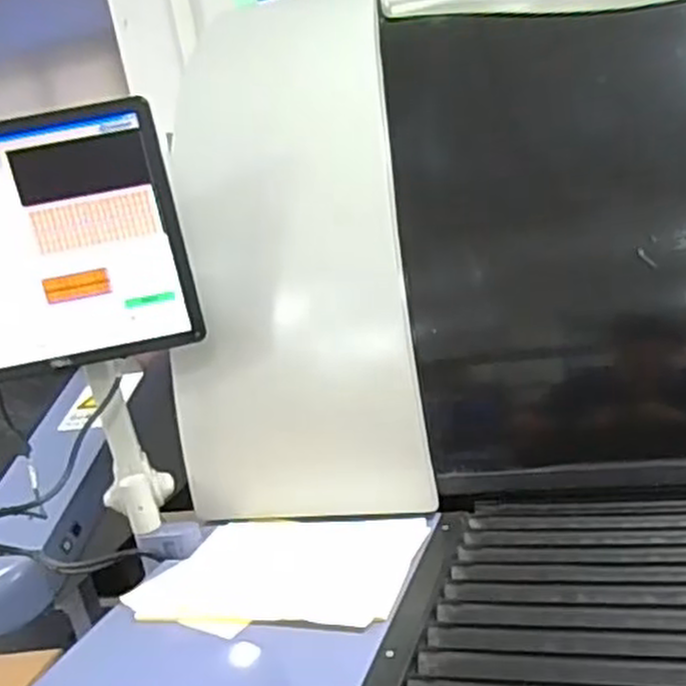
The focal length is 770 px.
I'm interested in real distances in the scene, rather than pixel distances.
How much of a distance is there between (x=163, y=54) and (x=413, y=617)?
1.560 meters

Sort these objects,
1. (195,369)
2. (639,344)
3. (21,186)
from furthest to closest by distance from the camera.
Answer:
1. (639,344)
2. (195,369)
3. (21,186)

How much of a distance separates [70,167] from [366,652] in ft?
2.201

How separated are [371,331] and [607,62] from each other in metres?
1.003

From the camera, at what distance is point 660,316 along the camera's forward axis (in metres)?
1.734

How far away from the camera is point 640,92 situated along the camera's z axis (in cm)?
162.6

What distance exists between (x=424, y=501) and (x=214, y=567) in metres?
0.288

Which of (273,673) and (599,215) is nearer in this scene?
(273,673)

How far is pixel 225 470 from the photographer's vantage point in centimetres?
108.8

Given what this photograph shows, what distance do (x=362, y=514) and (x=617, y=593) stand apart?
0.370 metres

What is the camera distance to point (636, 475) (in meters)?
0.970

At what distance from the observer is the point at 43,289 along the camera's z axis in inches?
39.01

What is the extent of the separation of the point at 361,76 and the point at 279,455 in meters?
0.545

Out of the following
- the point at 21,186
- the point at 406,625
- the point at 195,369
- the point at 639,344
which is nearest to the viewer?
the point at 406,625

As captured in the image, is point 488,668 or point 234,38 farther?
point 234,38

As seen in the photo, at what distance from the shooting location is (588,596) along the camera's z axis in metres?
0.800

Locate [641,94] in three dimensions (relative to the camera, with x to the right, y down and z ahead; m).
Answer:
(0.631, -0.521, 1.628)

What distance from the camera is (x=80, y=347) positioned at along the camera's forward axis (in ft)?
3.343

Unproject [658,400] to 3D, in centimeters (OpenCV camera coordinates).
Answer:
(74.6, 13.6, 176.4)

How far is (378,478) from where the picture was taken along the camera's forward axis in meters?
1.037

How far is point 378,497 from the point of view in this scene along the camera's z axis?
1037 millimetres

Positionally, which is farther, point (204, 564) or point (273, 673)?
point (204, 564)

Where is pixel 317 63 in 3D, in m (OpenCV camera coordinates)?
(-0.034, -0.402, 1.151)
